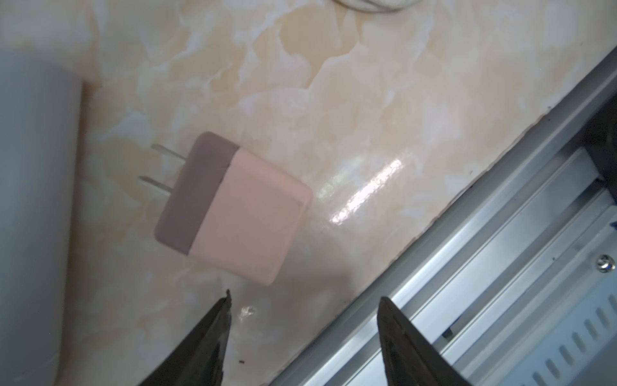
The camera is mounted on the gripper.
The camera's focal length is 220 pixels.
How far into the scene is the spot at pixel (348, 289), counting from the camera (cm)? around 11.4cm
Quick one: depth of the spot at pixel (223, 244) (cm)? around 7.9cm
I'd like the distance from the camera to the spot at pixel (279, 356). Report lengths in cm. around 11.2cm
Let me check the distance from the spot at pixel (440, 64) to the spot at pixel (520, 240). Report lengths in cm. around 10.5cm
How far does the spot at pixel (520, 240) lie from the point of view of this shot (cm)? around 12.5cm
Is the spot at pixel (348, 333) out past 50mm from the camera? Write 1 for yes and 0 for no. 1
